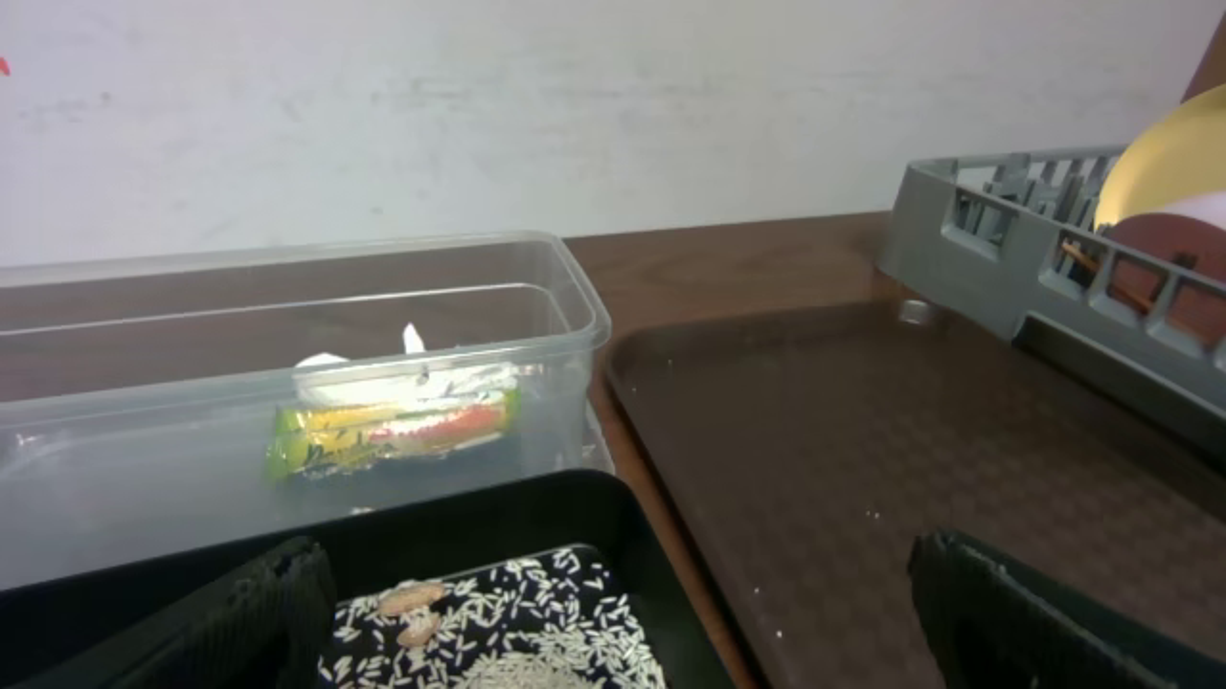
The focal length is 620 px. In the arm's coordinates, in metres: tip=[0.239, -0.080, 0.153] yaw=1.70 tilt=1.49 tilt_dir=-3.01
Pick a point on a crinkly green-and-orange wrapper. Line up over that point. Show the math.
Crinkly green-and-orange wrapper: pixel (330, 441)
Going straight down, the gripper lands: below the picture
Error right in the picture ≈ -0.114 m
Error up in the picture ≈ 0.135 m
Picture right, in the arm's axes = (cos(yaw), sin(yaw)) = (cos(1.70), sin(1.70)) = (-0.129, 0.992)
Picture up, in the arm's axes = (-sin(yaw), cos(yaw)) = (-0.992, -0.129)
Move = error right · picture right + error up · picture up = -0.114 · (-0.129, 0.992) + 0.135 · (-0.992, -0.129) = (-0.119, -0.131) m
Goal = tip + move = (0.239, -0.080) + (-0.119, -0.131) = (0.120, -0.211) m
Distance to move = √((-0.119)² + (-0.131)²) = 0.177 m
Lined up before the move (within 0.02 m)? 0.177 ≥ 0.02, so no
